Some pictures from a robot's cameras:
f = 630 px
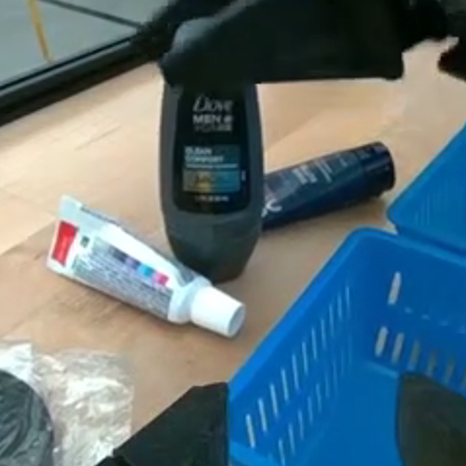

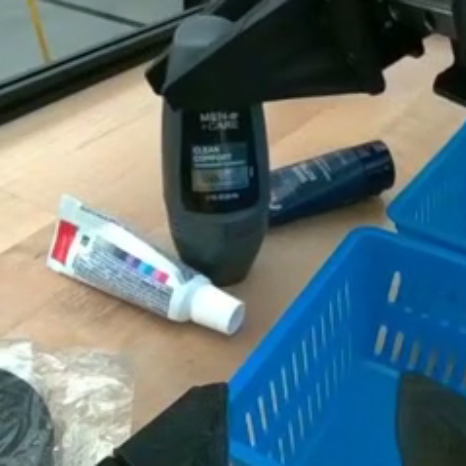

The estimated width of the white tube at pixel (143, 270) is 2.7 centimeters.
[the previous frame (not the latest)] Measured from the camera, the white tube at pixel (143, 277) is 27.0 centimeters away.
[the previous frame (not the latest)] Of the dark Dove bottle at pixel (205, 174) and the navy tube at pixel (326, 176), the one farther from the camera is the navy tube.
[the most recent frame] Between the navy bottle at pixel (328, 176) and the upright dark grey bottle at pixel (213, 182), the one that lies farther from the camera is the navy bottle.
